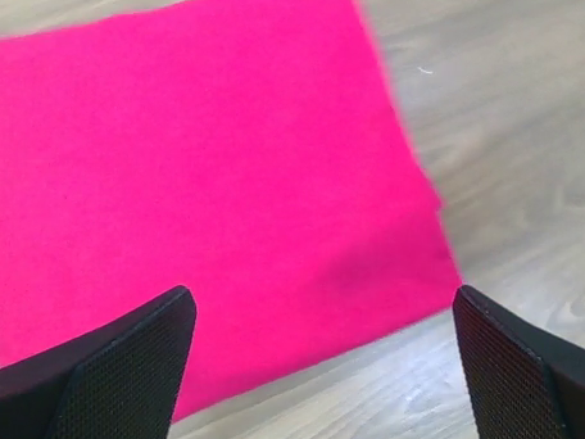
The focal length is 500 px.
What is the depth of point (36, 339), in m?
0.267
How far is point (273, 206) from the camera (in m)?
0.300
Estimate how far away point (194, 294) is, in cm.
28.7
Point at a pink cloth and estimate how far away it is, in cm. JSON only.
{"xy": [208, 143], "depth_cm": 29.3}
